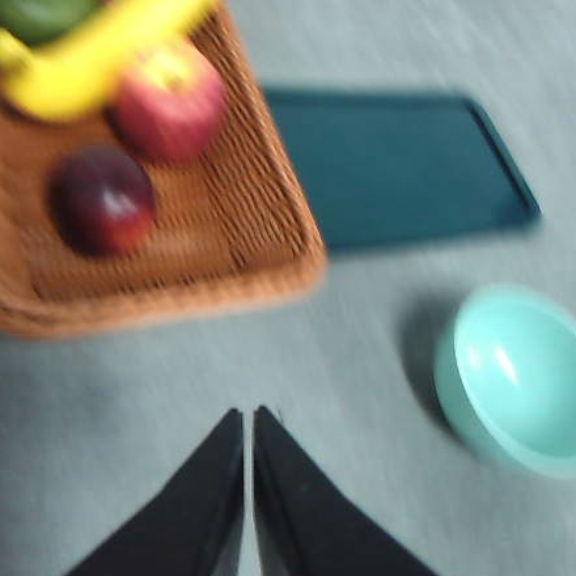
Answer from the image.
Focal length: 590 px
(1) Turning the camera which way, left or right, would succeed in moving the plum toward the centre of the frame?
Solution: Left
(2) Compared with panning right, does panning the camera left carry more or less chance of the plum blocking the middle of the view?
Solution: More
